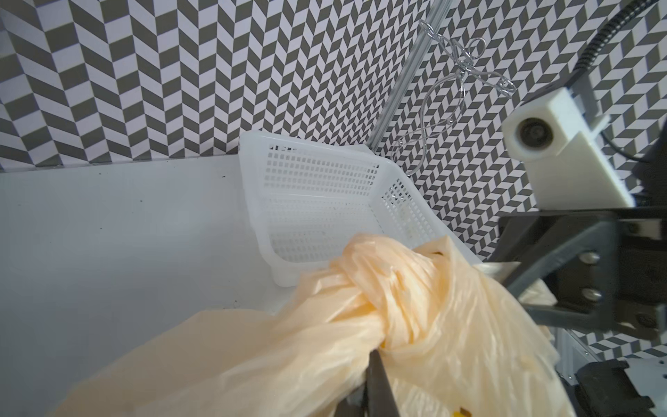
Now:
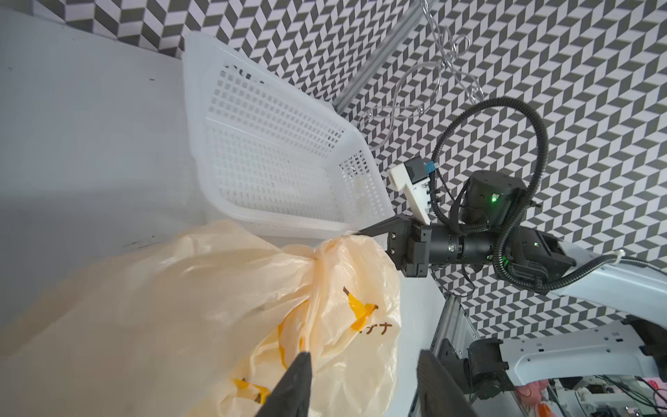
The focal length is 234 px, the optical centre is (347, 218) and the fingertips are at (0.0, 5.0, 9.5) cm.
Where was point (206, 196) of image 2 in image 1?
[266, 261]
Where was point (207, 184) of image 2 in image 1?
[267, 249]
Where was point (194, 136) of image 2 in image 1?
[252, 213]
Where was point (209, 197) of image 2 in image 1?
[268, 261]
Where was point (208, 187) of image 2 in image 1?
[268, 251]
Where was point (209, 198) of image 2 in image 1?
[268, 262]
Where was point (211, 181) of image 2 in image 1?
[270, 246]
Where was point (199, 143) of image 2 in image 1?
[257, 216]
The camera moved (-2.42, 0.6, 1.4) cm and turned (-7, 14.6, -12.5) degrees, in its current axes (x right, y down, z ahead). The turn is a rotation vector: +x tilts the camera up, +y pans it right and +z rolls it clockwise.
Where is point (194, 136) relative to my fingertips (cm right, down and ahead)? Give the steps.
In image 1: (252, 213)
Lens distortion: small, but non-square pixels can throw off triangulation
Depth by eye ≈ 25.4 cm
Right of the camera ≈ -16.8 cm
Down from the camera ≈ -8.4 cm
From the fingertips = (right, down, depth) − fingertips = (-16.8, -8.4, 25.4) − (0.0, 5.0, 9.5) = (-16.8, -13.4, 15.9) cm
Would closing now pinch that exact spot? no
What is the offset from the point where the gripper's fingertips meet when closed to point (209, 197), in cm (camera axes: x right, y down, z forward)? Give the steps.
In image 1: (268, 261)
Lens distortion: small, but non-square pixels can throw off triangulation
Depth by eye ≈ 23.9 cm
Right of the camera ≈ -14.3 cm
Down from the camera ≈ -2.1 cm
From the fingertips = (right, down, depth) − fingertips = (-14.3, -2.1, 23.9) − (0.0, 5.0, 9.5) = (-14.3, -7.1, 14.4) cm
Would closing now pinch that exact spot? no
